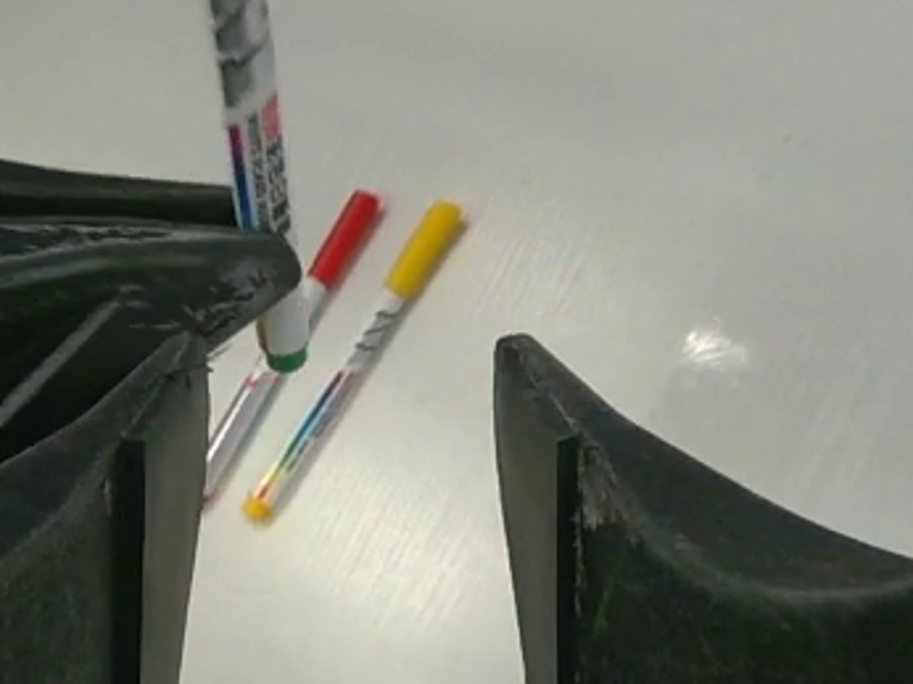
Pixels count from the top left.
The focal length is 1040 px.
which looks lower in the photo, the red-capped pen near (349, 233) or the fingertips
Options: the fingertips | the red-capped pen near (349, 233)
the fingertips
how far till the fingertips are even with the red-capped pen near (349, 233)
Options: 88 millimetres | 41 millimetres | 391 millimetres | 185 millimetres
185 millimetres
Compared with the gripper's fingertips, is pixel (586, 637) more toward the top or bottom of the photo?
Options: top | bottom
bottom
